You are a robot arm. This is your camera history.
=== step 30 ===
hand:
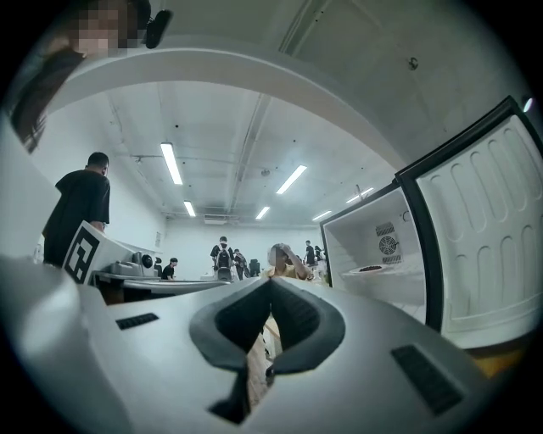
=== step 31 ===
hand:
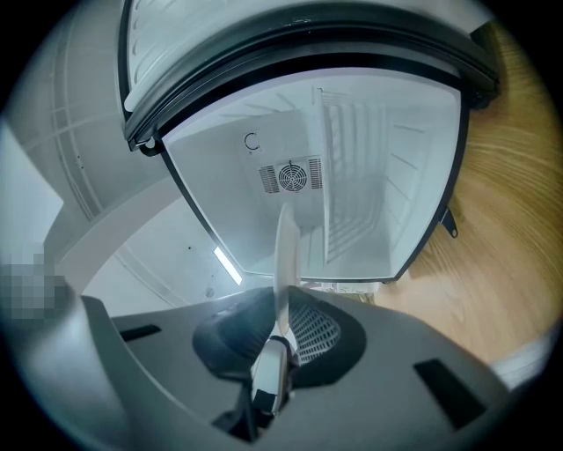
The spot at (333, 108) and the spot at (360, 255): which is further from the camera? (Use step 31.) The spot at (360, 255).
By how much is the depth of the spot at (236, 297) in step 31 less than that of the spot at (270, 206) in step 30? 16.5 feet.
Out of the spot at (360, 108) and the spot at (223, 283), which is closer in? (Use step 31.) The spot at (360, 108).
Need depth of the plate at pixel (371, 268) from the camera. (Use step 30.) 1.3 feet.
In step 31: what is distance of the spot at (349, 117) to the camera 0.8 feet.
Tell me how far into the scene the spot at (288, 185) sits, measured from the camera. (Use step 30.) 10.2 feet.
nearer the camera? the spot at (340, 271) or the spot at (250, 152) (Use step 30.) The spot at (340, 271).
